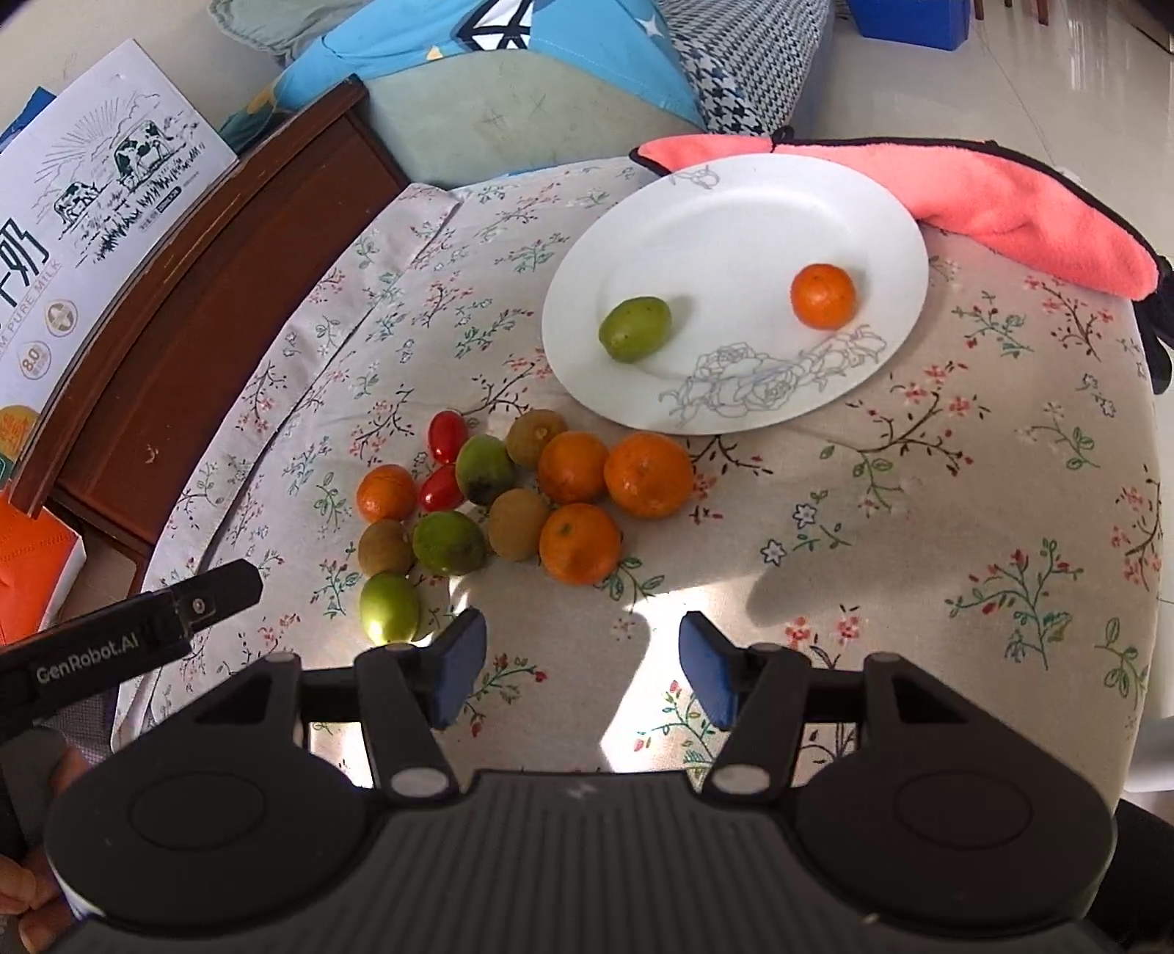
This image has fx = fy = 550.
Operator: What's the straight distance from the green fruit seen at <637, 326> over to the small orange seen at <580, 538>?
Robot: 10.4 centimeters
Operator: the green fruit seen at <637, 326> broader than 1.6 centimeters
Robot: yes
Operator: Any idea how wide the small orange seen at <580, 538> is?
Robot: 3.1 centimeters
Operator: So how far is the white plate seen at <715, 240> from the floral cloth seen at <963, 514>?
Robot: 19.6 centimeters
